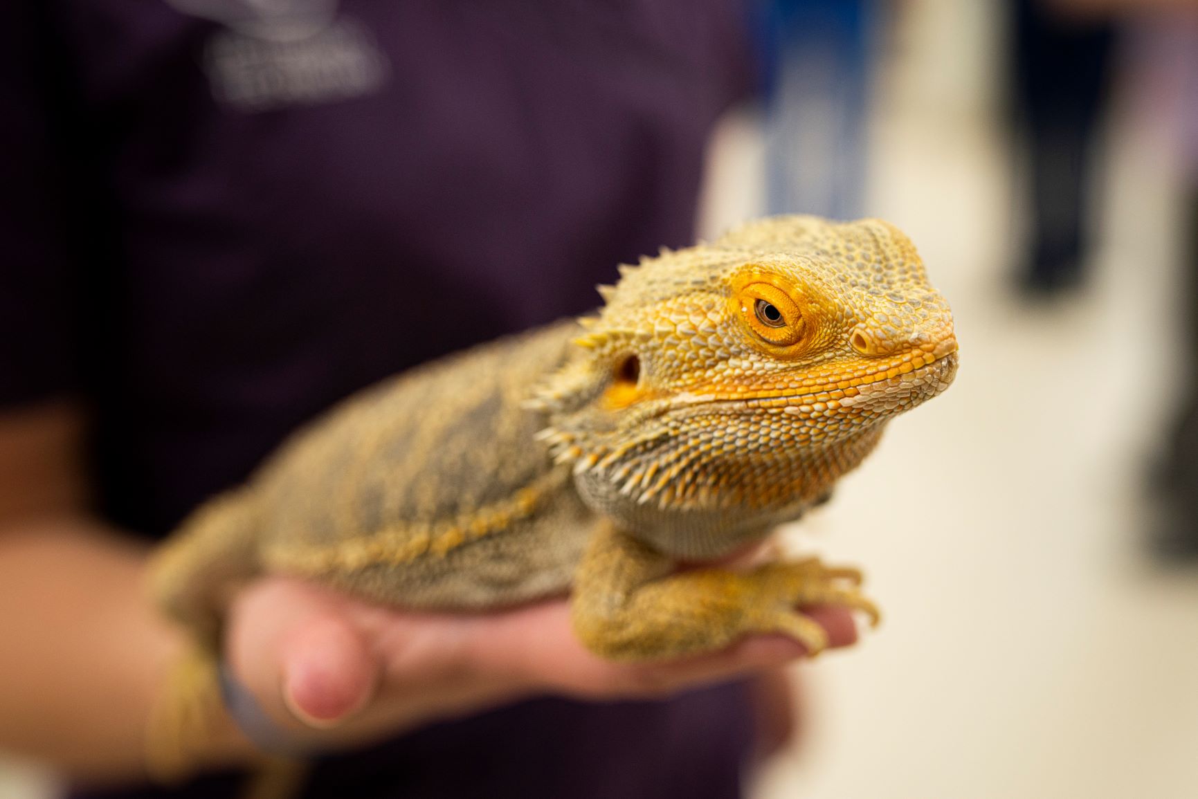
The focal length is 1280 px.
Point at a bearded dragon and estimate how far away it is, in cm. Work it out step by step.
Pixel: (607, 449)
Opposite edges: (158, 599), (955, 342)
Size in the image = sqrt((955 - 158)**2 + (599 - 342)**2) = 837 px
Physical size ~ 13.5 cm
Depth = focal length * physical size / size in the image = 1280 * 13.5 / 837 = 20.6 cm
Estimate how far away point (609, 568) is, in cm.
21.2
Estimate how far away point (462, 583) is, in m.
0.244
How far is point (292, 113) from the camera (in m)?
0.257
